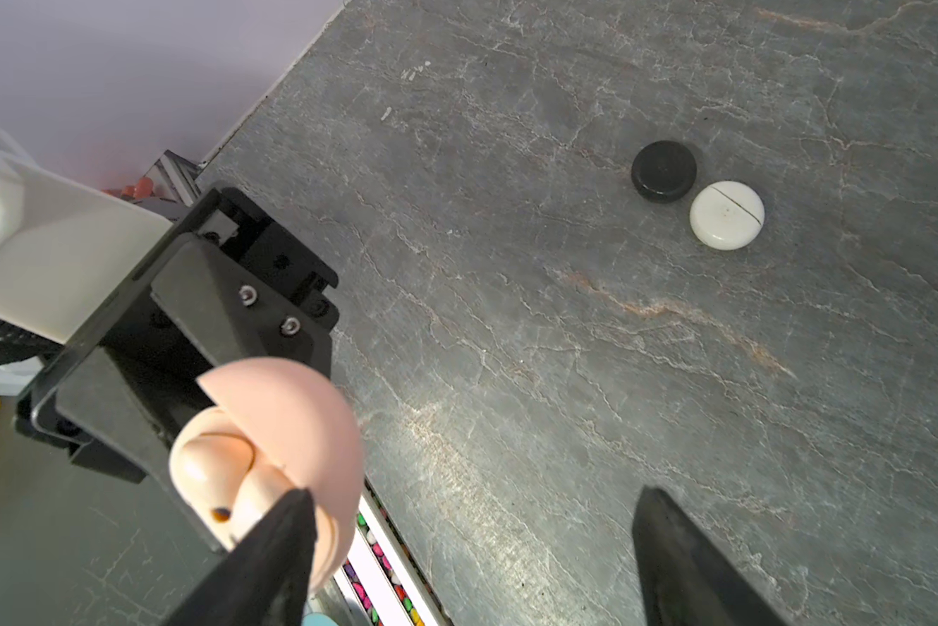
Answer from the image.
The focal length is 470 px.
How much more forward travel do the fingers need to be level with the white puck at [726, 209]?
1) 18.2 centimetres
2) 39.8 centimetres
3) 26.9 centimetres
3) 26.9 centimetres
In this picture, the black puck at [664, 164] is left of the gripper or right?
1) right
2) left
1) right
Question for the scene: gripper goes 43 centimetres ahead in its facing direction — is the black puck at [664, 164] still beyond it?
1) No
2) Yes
1) No
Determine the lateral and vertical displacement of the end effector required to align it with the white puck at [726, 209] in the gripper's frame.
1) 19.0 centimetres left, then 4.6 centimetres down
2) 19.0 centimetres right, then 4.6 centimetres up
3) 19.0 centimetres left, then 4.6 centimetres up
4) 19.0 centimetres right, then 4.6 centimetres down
4) 19.0 centimetres right, then 4.6 centimetres down
